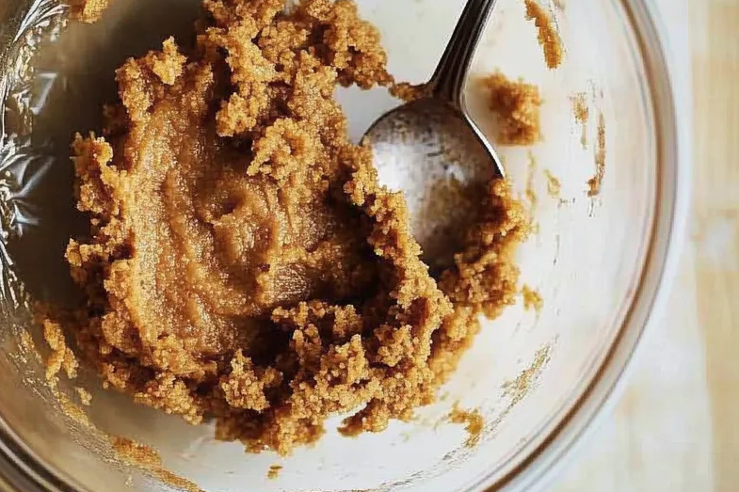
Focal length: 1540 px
What depth does the camera see the spoon bowl located at (434, 170) at (millimeters)?
=> 415
I want to know how far the glass mixing bowl located at (49, 78) is from the camera. Report lengths in millimeters.
=> 421
